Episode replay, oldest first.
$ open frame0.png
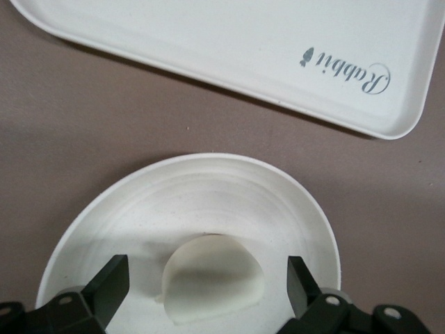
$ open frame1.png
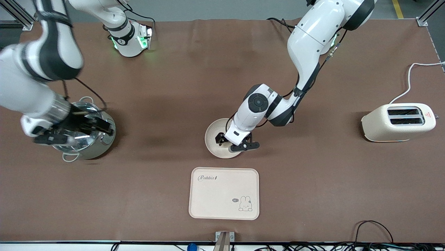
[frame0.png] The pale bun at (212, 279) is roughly 64 mm across.
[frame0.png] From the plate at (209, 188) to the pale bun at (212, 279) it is 57 mm.
